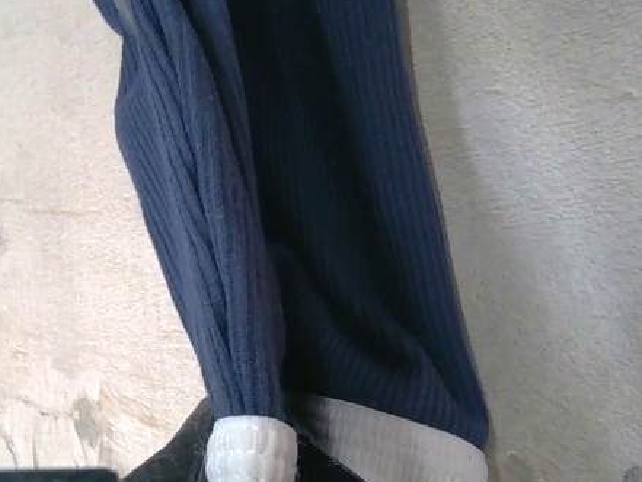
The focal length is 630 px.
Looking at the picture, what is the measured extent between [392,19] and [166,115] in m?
0.06

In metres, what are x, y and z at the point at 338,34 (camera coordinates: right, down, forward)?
(0.004, -0.047, 0.147)

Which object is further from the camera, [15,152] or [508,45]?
[15,152]

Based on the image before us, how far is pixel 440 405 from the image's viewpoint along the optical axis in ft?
0.43

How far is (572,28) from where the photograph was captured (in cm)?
12.8

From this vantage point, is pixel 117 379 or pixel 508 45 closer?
pixel 508 45

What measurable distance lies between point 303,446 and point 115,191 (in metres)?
0.12

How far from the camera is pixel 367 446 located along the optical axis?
133 millimetres

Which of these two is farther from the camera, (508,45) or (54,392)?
(54,392)

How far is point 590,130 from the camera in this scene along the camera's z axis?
0.12 m

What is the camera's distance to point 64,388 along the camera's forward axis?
7.97 inches

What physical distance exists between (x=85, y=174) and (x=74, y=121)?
0.066ft

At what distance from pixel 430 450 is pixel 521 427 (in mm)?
18

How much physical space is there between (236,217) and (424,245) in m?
0.04

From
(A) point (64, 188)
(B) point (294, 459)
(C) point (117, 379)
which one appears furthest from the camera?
(A) point (64, 188)

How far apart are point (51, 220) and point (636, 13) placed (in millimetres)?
181

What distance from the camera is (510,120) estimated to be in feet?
0.44

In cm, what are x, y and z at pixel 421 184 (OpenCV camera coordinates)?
(2.1, -1.2, 13.8)

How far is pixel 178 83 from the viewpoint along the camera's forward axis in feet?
0.38

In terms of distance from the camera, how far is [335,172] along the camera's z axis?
5.72 inches

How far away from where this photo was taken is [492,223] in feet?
0.44

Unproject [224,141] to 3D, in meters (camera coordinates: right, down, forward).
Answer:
(-0.018, -0.018, 0.113)

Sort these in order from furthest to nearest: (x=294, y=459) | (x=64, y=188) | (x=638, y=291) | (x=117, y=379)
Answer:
(x=64, y=188), (x=117, y=379), (x=638, y=291), (x=294, y=459)
